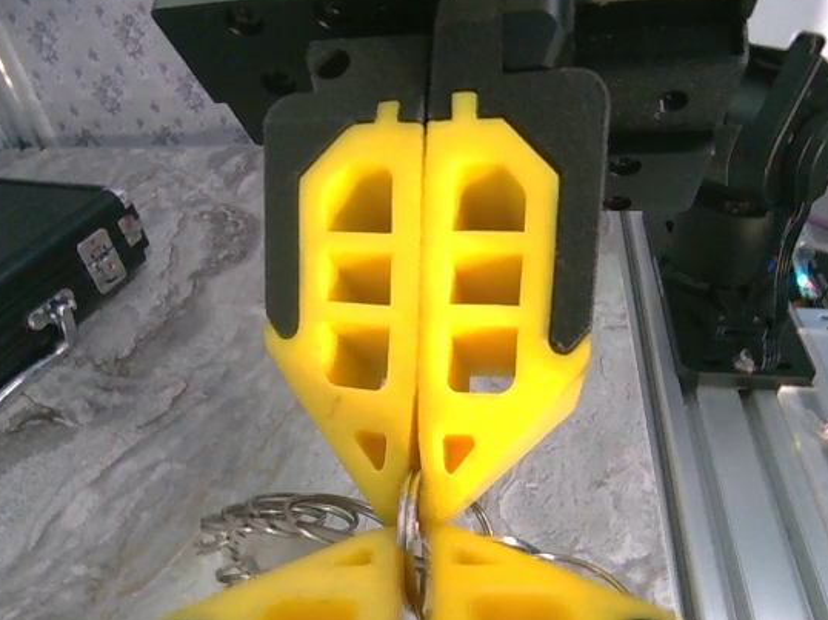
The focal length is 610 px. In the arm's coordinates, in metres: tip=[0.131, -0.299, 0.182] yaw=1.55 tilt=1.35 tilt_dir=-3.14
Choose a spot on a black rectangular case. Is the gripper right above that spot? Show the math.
Black rectangular case: at (11, 260)
Where the gripper would land: below the picture
Error right in the picture ~ -0.260 m
Error up in the picture ~ 0.267 m
Picture right, in the arm's axes = (cos(yaw), sin(yaw)) = (cos(1.55), sin(1.55)) = (0.021, 1.000)
Picture up, in the arm's axes = (-sin(yaw), cos(yaw)) = (-1.000, 0.021)
Move = error right * picture right + error up * picture up = -0.260 * (0.021, 1.000) + 0.267 * (-1.000, 0.021) = (-0.272, -0.254) m
New position = tip + move = (0.131, -0.299) + (-0.272, -0.254) = (-0.141, -0.553) m
Length of the move = sqrt((-0.272)**2 + (-0.254)**2) = 0.372 m
Lined up (within 0.02 m)? 0.372 >= 0.02, so no
